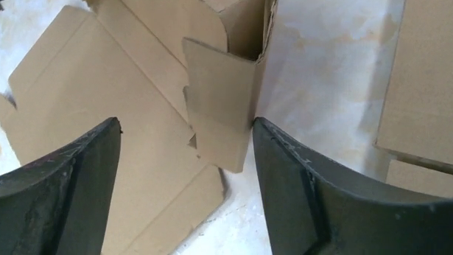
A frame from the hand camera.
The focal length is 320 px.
[request] The plain brown corrugated paper box at <443, 126> is on the left or the right of the end effector?
[reply] From what I can see, right.
[request] How far is the cardboard at <410, 177> displaced sideways from the gripper fingers?
[reply] 0.110m to the right to line up with the cardboard at <410, 177>.
[request] What's the distance from my viewpoint to the plain brown corrugated paper box at <443, 126>?
[reply] Maybe 0.156m.
